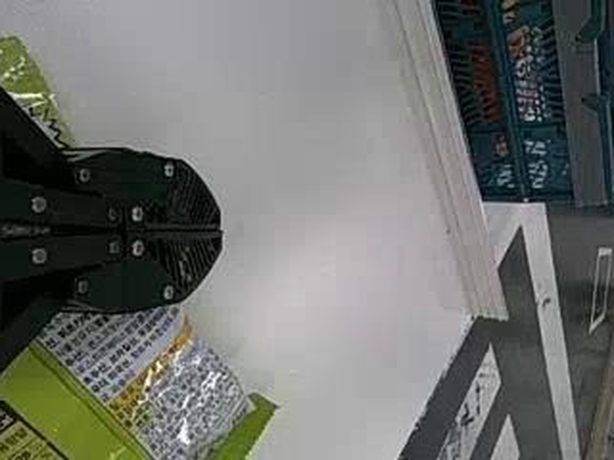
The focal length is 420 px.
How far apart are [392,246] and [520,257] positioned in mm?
2867

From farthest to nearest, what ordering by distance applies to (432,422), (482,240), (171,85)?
(432,422) > (482,240) > (171,85)

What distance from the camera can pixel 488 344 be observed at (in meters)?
2.506

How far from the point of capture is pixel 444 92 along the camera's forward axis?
1.288 ft

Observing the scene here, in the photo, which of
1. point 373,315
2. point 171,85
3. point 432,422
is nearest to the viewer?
point 171,85

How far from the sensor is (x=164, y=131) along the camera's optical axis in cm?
24.0

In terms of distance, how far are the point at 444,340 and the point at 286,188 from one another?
30.4 cm

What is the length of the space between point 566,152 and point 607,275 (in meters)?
6.588

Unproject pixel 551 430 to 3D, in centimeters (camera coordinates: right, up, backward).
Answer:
(235.7, -194.0, -377.7)

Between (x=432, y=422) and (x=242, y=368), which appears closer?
(x=242, y=368)

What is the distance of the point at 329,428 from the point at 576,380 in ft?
17.662

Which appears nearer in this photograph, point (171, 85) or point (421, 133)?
point (171, 85)

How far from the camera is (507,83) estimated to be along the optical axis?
0.405 metres

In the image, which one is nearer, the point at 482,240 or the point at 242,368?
the point at 242,368

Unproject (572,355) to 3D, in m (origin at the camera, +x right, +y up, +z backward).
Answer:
(2.894, -1.374, -4.247)

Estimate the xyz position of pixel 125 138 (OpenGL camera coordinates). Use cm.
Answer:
(-9.3, 4.8, -22.6)

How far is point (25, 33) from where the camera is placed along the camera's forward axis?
0.646 feet

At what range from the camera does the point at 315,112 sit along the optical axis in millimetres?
321

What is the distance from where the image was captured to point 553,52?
36.4 centimetres

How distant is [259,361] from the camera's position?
0.296 m

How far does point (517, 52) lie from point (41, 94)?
39.0 cm

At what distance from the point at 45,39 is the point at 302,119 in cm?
16.0

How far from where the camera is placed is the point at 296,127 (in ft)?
1.009
